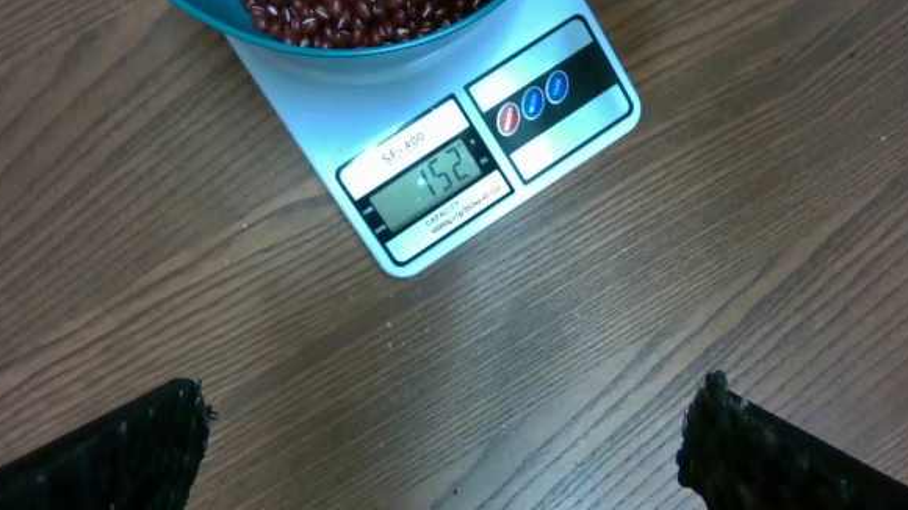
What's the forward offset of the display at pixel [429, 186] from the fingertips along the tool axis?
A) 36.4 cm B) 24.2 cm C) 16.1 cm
C)
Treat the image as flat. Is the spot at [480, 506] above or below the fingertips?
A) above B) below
B)
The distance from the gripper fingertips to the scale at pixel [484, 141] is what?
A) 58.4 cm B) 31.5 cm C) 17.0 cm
C)
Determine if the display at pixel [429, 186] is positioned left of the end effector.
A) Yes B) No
A)
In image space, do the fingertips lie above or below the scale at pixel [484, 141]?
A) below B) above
A)
